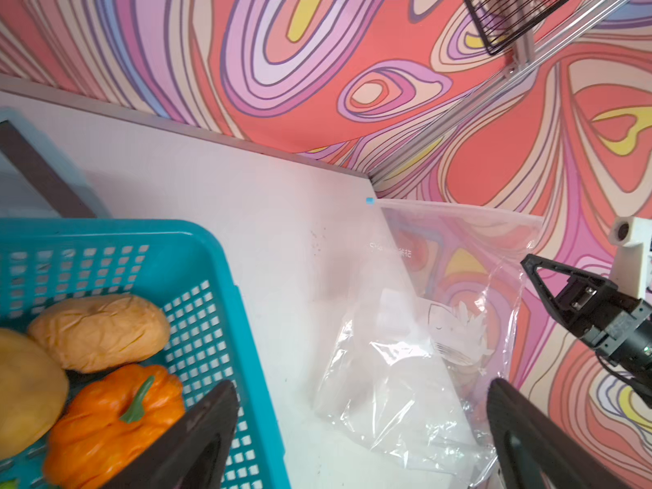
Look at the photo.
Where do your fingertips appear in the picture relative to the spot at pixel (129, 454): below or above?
above
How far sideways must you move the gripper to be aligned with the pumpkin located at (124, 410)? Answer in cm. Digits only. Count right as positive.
-17.5
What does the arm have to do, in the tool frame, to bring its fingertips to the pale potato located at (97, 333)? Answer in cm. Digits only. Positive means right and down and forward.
[-19.5, 6.1, 9.3]
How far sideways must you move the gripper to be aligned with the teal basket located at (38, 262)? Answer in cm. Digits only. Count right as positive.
-21.1
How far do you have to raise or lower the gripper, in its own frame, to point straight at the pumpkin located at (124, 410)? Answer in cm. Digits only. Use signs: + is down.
10.8
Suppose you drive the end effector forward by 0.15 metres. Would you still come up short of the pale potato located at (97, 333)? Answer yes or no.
no
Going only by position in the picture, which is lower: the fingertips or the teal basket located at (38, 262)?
the fingertips
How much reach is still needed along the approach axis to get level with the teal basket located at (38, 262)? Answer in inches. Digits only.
3.8
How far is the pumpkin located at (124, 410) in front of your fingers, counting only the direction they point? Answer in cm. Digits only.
6.9
